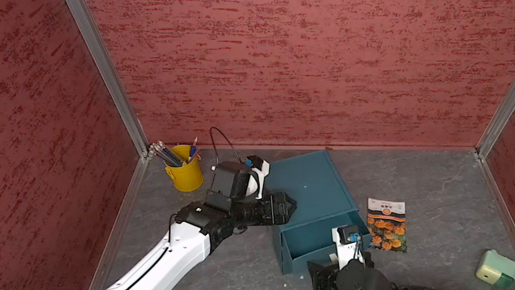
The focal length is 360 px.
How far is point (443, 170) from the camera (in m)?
1.18
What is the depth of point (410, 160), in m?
1.20
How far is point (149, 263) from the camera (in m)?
0.50
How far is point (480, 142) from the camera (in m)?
1.25
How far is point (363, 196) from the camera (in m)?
1.11
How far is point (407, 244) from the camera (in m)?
1.00
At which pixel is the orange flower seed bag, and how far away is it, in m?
(386, 218), 1.057 m
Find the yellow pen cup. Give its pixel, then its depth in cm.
(185, 178), 105.4 cm
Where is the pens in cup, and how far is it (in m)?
(157, 148), 0.985 m
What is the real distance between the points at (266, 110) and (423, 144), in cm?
57.0
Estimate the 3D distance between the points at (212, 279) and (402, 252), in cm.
52.0
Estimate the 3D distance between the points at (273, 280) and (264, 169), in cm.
33.1
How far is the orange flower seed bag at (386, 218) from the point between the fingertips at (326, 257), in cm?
36.5
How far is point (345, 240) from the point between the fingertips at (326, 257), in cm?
13.5
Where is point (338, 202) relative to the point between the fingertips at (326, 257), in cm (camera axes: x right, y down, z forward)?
3.2, -11.4, 6.5
